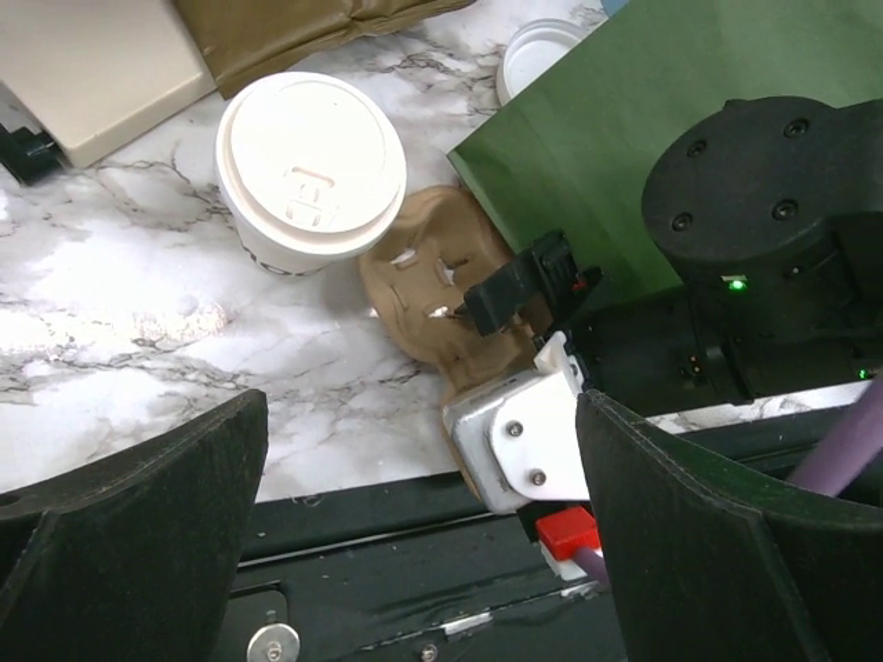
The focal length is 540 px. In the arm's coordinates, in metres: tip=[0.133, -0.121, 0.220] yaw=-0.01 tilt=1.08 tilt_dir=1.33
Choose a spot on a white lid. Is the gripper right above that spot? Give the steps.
White lid: at (311, 162)
Spot straight below the gripper: (303, 416)
Gap right in the image: about -0.019 m
Gap up in the image: about 0.113 m
Image right, in the arm's axes = (cos(yaw), sin(yaw)) = (cos(-0.01), sin(-0.01)) = (1.000, -0.010)
Image up, in the arm's axes = (-sin(yaw), cos(yaw)) = (0.010, 1.000)
Move = gap right * image right + gap up * image up = -0.019 * (1.000, -0.010) + 0.113 * (0.010, 1.000) = (-0.018, 0.113) m
New position = tip + move = (0.133, -0.121) + (-0.018, 0.113) = (0.115, -0.008) m
Length of the move = sqrt((-0.018)^2 + 0.113^2) = 0.114 m
Lined up (within 0.02 m)? 0.114 >= 0.02, so no
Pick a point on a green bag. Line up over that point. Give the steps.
Green bag: at (566, 157)
Spot straight below the gripper: (303, 416)
Gap right in the image: about 0.122 m
Gap up in the image: about 0.143 m
Image right, in the arm's axes = (cos(yaw), sin(yaw)) = (cos(-0.01), sin(-0.01)) = (1.000, -0.010)
Image up, in the arm's axes = (-sin(yaw), cos(yaw)) = (0.010, 1.000)
Move = gap right * image right + gap up * image up = 0.122 * (1.000, -0.010) + 0.143 * (0.010, 1.000) = (0.123, 0.142) m
New position = tip + move = (0.133, -0.121) + (0.123, 0.142) = (0.256, 0.021) m
Length of the move = sqrt(0.123^2 + 0.142^2) = 0.188 m
Lined up to begin with (within 0.02 m)? 0.188 >= 0.02, so no
